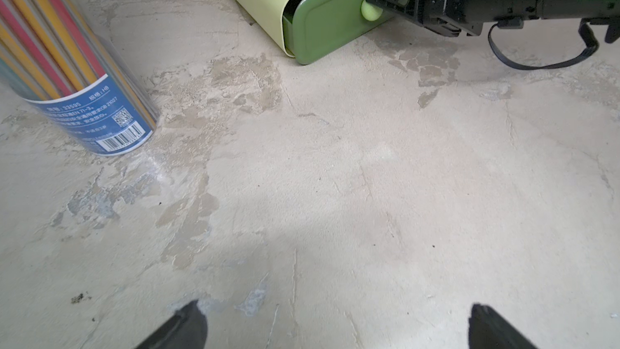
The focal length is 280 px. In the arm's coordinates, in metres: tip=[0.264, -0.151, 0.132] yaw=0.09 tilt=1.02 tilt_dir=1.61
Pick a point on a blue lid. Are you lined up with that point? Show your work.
Blue lid: pixel (99, 118)
Spot straight below the gripper: (326, 331)
Gap right in the image: about -0.177 m
Gap up in the image: about 0.129 m
Image right, in the arm's axes = (cos(yaw), sin(yaw)) = (cos(0.09), sin(0.09)) = (0.996, 0.090)
Image up, in the arm's axes = (-sin(yaw), cos(yaw)) = (-0.090, 0.996)
Move = gap right * image right + gap up * image up = -0.177 * (0.996, 0.090) + 0.129 * (-0.090, 0.996) = (-0.188, 0.113) m
New position = tip + move = (0.264, -0.151) + (-0.188, 0.113) = (0.076, -0.038) m
Distance to move = sqrt((-0.188)^2 + 0.113^2) = 0.219 m
Lined up (within 0.02 m)? 0.219 >= 0.02, so no
